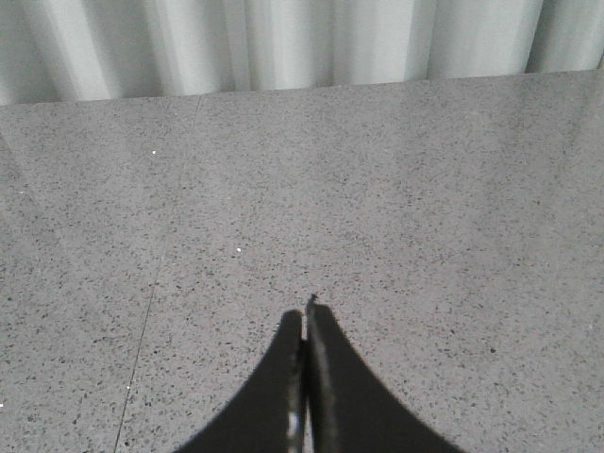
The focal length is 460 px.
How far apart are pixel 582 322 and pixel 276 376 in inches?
12.55

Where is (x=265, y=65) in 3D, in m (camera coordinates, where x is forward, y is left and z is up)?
(0.613, 0.044, 0.197)

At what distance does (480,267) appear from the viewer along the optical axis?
0.368 m

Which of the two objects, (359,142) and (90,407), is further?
(359,142)

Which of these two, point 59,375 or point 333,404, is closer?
point 333,404

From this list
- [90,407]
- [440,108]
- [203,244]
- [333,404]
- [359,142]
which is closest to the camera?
[333,404]

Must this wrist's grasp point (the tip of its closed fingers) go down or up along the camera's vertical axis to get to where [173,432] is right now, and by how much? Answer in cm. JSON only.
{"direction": "down", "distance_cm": 9.6}

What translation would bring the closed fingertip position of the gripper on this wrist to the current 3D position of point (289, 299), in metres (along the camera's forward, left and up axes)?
(0.231, 0.010, -0.031)

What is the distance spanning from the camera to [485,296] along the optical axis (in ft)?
1.133

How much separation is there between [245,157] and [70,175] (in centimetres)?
18.1

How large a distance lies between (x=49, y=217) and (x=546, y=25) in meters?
0.647

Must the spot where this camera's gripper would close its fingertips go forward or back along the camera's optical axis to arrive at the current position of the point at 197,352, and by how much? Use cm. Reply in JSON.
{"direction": "forward", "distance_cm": 19.9}

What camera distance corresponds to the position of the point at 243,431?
0.066 meters

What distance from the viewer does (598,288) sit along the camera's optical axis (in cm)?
34.9

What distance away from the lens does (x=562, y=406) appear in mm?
280

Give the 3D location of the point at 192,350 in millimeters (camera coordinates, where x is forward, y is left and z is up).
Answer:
(317, 73, -92)

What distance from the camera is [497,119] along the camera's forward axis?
543 mm

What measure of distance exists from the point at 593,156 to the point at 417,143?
0.175m

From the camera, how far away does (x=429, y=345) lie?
314 mm

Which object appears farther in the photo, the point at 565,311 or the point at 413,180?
the point at 413,180

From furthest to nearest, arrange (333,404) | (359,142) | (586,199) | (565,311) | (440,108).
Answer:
(440,108), (359,142), (586,199), (565,311), (333,404)

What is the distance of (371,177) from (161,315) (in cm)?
23.8

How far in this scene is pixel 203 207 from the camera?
436mm

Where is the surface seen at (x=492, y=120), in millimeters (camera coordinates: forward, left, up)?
(542, -224, 110)

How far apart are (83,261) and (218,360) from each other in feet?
0.514

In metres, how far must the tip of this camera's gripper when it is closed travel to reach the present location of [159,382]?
0.219

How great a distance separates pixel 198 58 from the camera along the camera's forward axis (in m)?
0.596
